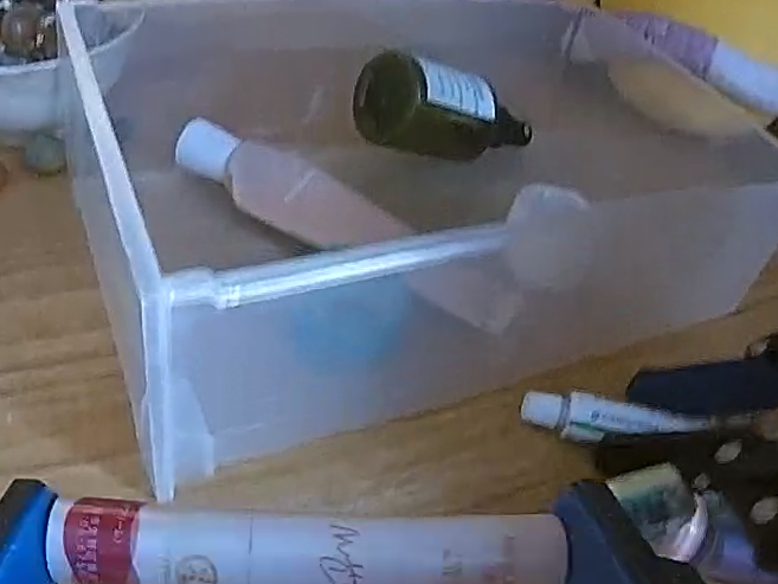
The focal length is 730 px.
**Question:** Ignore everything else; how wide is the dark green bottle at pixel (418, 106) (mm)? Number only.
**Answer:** 38

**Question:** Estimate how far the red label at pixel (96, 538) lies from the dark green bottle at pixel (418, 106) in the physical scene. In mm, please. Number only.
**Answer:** 222

